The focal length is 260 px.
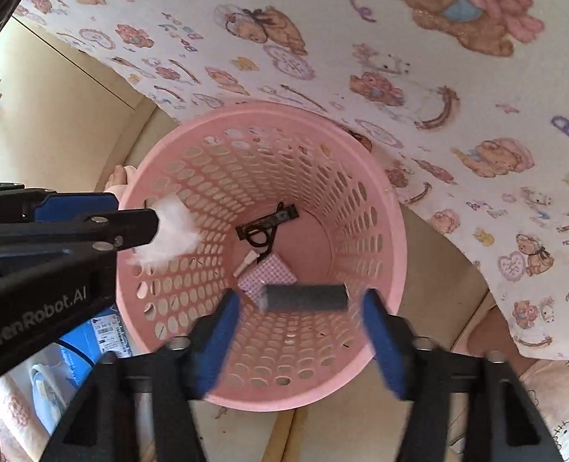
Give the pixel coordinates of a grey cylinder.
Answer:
(306,296)

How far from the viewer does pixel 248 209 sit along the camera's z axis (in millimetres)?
369

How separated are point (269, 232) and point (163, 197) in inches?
7.35

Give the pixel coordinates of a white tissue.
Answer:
(168,230)

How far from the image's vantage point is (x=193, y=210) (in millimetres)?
277

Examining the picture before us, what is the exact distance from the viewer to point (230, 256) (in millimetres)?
384

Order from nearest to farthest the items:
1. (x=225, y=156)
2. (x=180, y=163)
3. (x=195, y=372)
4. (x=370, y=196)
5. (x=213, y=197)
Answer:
(x=195, y=372)
(x=370, y=196)
(x=180, y=163)
(x=225, y=156)
(x=213, y=197)

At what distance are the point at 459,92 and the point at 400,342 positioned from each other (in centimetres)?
8.4

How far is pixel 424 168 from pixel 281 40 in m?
0.118

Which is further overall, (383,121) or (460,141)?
(383,121)

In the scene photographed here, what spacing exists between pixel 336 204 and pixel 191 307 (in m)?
0.197

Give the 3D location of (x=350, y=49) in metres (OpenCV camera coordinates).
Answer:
(0.020, -0.059, 0.066)

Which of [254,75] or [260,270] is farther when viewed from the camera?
[260,270]

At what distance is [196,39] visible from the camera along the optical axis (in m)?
0.095

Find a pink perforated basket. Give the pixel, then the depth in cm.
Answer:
(397, 238), 15.7 cm

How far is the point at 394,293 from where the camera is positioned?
0.505 ft

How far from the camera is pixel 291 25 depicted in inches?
2.54

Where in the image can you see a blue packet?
(93, 338)

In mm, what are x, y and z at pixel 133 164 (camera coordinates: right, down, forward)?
(-305, -131, 437)

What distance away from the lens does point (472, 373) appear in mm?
56

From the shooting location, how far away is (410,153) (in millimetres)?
135
